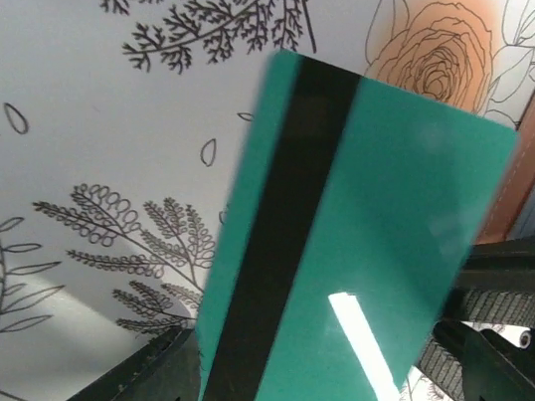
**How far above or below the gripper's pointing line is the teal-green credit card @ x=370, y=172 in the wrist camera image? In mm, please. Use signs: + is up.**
37

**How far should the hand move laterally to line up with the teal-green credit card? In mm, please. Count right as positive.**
8

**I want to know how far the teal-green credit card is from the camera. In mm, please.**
91

